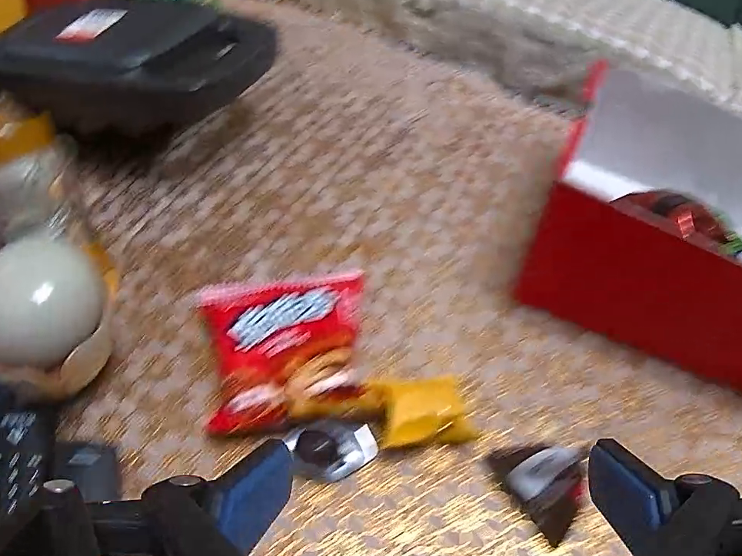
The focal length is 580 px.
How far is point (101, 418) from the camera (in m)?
0.28
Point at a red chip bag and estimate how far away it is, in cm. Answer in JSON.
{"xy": [283, 338], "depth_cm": 30.7}
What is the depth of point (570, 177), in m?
0.50
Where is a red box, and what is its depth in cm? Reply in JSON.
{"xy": [603, 269], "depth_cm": 34.0}
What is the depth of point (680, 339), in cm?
35.6
